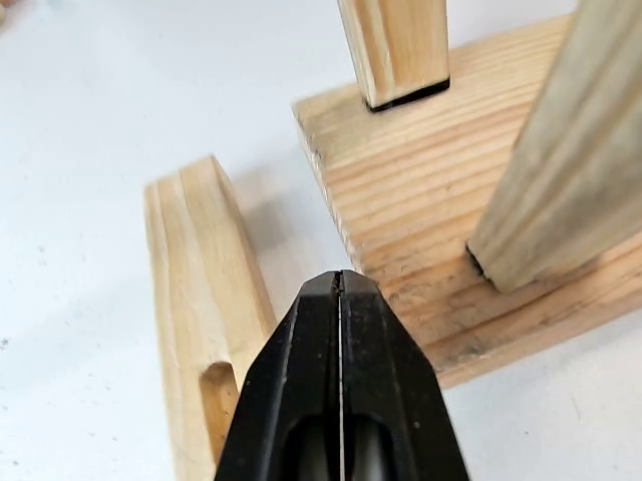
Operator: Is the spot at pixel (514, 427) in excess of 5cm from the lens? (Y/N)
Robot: Y
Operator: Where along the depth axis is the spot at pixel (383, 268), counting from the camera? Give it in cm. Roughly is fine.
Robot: Roughly 10cm
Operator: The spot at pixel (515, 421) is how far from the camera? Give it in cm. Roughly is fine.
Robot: Roughly 9cm
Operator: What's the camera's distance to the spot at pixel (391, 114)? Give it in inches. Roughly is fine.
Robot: Roughly 5in
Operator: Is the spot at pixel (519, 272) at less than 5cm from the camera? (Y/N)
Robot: N
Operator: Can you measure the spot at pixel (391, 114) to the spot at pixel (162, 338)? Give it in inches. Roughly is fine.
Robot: Roughly 5in
